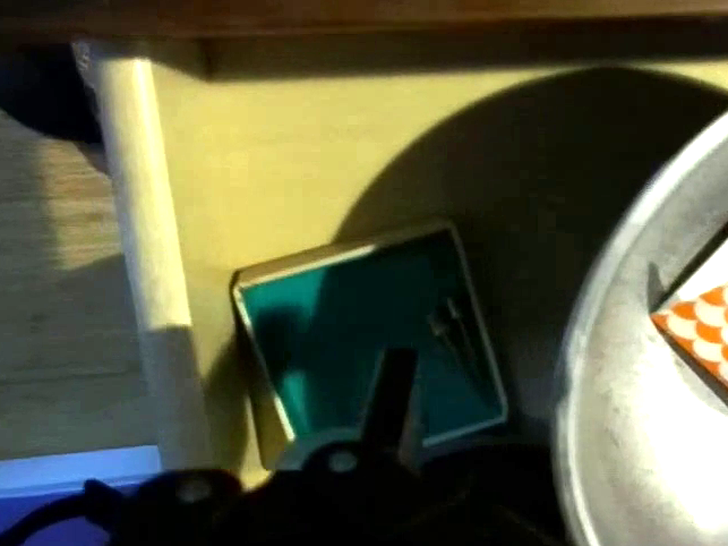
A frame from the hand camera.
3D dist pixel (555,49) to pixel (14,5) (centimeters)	15.9
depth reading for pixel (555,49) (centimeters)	25.3
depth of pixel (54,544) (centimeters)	93.7
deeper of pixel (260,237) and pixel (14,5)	pixel (260,237)
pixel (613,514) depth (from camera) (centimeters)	23.5
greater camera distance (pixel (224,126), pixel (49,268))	pixel (49,268)
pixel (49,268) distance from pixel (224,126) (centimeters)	107.0
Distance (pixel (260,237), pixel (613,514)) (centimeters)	13.7
